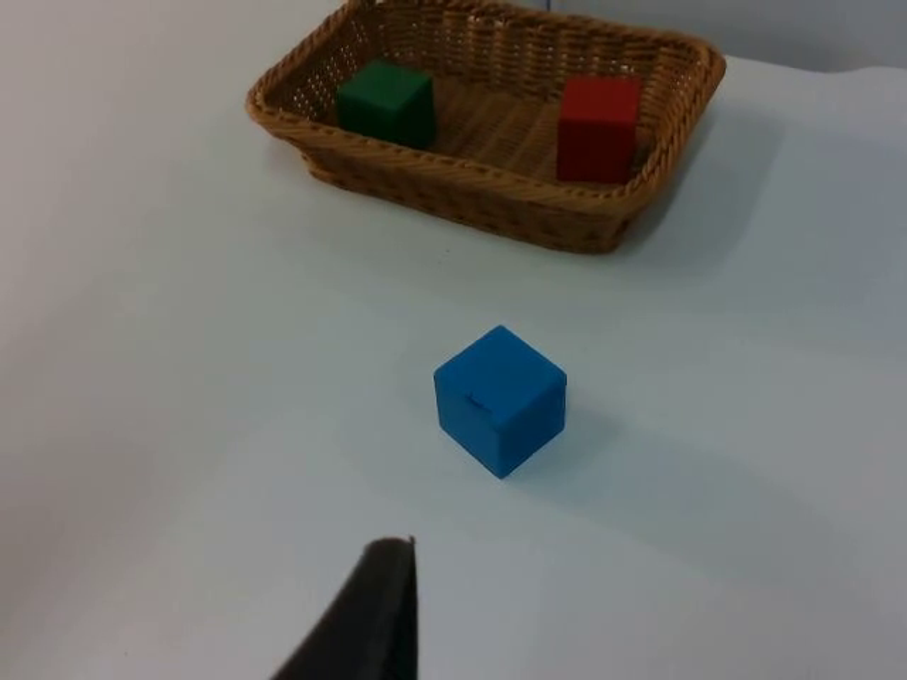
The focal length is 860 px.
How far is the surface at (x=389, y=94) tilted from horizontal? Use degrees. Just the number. 2
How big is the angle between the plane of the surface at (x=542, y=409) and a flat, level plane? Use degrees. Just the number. 88
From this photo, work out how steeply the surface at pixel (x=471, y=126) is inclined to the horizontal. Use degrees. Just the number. 0
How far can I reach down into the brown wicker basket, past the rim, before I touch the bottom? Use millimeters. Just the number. 55
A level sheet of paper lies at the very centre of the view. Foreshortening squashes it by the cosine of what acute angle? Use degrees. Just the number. 42
